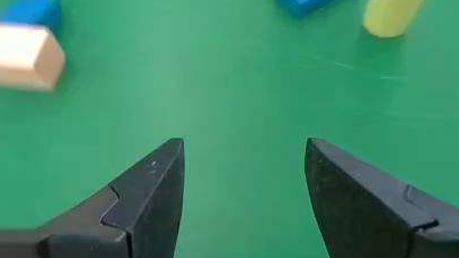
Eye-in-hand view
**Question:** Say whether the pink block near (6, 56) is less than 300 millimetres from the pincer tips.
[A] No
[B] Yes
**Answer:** B

